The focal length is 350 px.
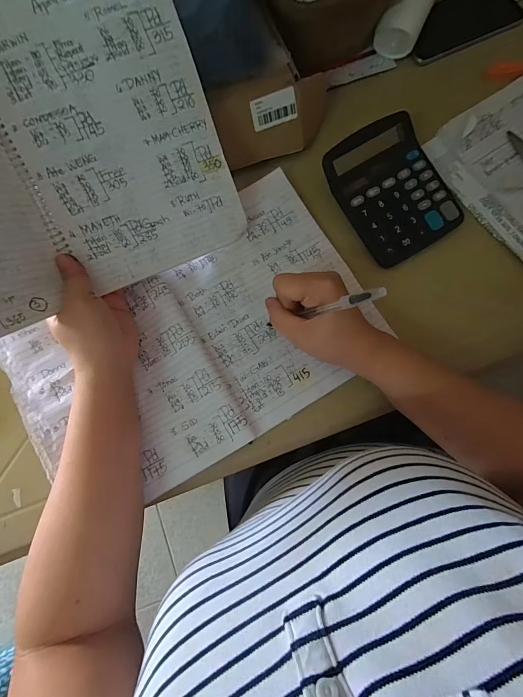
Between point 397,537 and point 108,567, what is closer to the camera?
point 397,537

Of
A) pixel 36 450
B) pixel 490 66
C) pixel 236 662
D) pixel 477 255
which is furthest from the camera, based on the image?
pixel 490 66

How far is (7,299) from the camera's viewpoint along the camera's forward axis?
0.929 feet

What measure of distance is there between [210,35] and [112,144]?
0.441ft

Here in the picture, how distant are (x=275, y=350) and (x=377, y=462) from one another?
0.166 m

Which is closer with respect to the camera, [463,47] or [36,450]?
[36,450]

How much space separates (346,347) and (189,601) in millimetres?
227

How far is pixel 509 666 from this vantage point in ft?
0.455

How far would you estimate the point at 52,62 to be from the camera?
11.94 inches

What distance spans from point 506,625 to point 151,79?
449mm

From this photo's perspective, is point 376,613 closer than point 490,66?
Yes

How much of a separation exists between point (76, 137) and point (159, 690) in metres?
0.421

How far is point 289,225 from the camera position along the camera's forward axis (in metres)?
0.407

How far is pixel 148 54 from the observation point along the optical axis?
12.39 inches

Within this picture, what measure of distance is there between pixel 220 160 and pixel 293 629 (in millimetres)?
391

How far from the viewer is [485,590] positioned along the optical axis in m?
0.163

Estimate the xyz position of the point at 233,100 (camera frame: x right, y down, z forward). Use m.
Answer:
(-0.029, -0.259, 0.368)

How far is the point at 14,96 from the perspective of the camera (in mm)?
305

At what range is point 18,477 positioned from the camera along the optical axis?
0.354 metres

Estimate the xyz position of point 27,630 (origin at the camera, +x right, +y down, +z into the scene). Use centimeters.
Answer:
(-17.3, 20.9, 26.2)

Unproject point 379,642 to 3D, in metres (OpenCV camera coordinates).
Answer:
(0.056, 0.139, 0.167)

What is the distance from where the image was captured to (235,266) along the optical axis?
0.395 m

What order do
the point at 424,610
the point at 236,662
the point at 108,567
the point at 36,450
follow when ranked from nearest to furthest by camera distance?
1. the point at 424,610
2. the point at 236,662
3. the point at 108,567
4. the point at 36,450
